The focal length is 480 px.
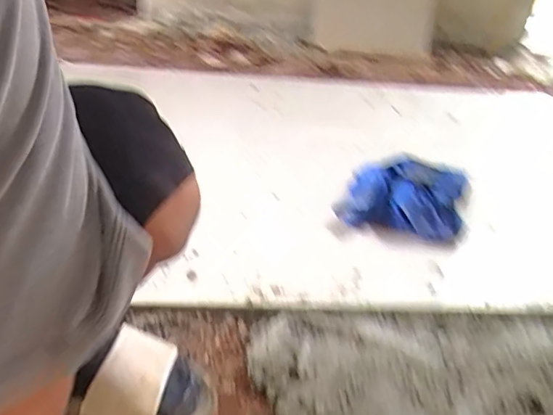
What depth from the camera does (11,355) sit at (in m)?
0.202

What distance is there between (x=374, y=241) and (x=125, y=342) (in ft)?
1.560

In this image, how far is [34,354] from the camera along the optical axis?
8.17 inches

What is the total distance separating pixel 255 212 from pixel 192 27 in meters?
1.688

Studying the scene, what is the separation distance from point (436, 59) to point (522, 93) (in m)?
0.589

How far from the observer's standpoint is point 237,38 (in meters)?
2.401

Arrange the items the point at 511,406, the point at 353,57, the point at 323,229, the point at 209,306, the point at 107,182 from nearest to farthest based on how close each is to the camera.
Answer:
the point at 107,182 → the point at 511,406 → the point at 209,306 → the point at 323,229 → the point at 353,57

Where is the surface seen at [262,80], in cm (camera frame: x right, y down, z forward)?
(-4.7, -42.0, 157.6)

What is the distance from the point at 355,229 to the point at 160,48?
1.627m

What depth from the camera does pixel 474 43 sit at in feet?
7.790

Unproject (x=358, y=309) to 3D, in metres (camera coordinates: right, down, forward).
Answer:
(0.119, 0.147, 0.691)

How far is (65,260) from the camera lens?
0.691 feet

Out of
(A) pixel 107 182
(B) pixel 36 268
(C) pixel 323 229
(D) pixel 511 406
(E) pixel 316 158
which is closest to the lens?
(B) pixel 36 268

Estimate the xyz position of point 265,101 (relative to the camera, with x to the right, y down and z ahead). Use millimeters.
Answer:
(-35, -332, 1502)

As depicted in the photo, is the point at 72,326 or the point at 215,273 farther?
the point at 215,273

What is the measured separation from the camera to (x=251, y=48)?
7.651 feet

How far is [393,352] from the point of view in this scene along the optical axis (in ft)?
2.081

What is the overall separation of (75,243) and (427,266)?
26.26 inches

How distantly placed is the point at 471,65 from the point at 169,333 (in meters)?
2.135

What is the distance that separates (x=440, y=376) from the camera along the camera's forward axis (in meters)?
0.606

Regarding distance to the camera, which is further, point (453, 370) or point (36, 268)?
point (453, 370)

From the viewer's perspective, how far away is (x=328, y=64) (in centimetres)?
212.4

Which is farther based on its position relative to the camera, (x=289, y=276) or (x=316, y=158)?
(x=316, y=158)
